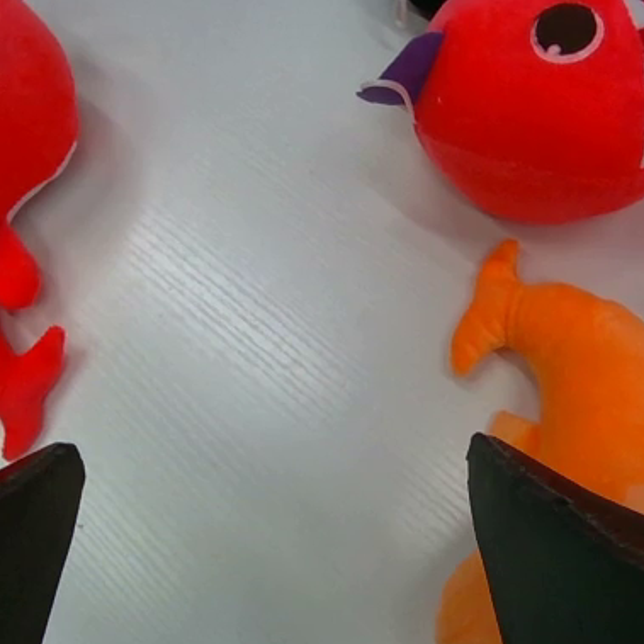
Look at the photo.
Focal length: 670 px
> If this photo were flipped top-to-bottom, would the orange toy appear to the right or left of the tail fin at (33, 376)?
right
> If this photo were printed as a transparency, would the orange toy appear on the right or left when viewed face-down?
left
